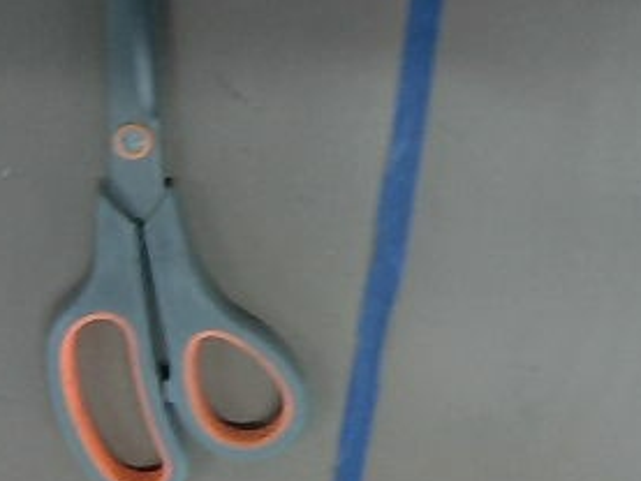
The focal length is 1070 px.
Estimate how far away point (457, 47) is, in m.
0.321
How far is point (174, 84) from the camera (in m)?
0.321
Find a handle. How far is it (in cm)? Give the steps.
Location: (102, 366)
Opposite edges: (48, 367), (148, 346)
Size in the image = sqrt((148 - 48)**2 + (367 - 346)**2) = 102 px
Physical size ~ 3.3 cm
Depth = focal length * physical size / size in the image = 1070 * 3.3 / 102 = 34.6 cm
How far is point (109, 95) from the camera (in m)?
0.321
